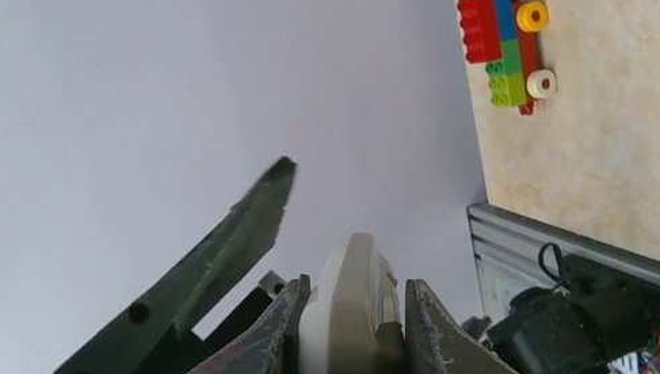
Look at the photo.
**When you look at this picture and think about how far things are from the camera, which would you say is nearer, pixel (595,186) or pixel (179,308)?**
pixel (179,308)

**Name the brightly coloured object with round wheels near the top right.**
A toy vehicle made of building blocks

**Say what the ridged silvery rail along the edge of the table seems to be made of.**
It seems to be made of metal, probably aluminium.

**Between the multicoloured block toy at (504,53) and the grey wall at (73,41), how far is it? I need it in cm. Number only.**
44.8

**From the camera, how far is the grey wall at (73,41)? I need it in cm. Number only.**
64.7

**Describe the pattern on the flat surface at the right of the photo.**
It has a mottled, marble-like pattern in beige and cream tones.

